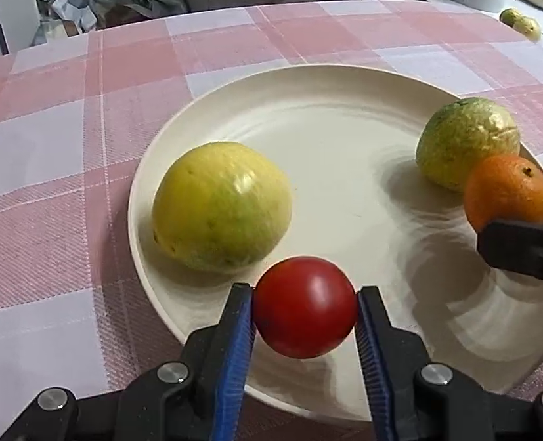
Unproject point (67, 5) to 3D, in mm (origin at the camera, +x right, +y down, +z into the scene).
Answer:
(-679, -675, 1054)

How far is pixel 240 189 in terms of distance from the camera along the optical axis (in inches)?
5.20

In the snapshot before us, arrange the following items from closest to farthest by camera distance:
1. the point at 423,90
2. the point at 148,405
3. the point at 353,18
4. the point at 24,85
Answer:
the point at 148,405 → the point at 423,90 → the point at 24,85 → the point at 353,18

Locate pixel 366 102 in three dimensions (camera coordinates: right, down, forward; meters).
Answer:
(0.056, -0.069, 0.227)

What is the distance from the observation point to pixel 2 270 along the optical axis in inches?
6.30

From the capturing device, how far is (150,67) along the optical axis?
0.897ft

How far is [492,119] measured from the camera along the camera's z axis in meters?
0.161

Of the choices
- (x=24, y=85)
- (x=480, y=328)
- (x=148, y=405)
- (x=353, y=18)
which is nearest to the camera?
(x=148, y=405)

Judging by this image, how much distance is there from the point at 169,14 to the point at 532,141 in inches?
52.16

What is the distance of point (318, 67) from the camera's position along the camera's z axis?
8.73 inches

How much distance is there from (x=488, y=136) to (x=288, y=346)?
12.8 centimetres

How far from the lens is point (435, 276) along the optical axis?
6.38 inches

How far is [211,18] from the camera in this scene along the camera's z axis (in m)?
0.331

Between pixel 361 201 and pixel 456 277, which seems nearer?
pixel 456 277

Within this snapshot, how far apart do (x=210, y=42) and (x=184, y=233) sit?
223mm

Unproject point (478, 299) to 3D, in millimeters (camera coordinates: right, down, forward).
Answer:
(87, 35, 154)

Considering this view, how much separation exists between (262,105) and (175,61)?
0.349 ft

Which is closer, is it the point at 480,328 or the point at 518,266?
the point at 518,266

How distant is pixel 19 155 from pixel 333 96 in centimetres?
19.5

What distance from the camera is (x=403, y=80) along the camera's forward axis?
21.9 cm

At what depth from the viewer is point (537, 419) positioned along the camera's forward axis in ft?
0.194

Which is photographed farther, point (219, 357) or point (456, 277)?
point (456, 277)

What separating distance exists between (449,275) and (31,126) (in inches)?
10.19
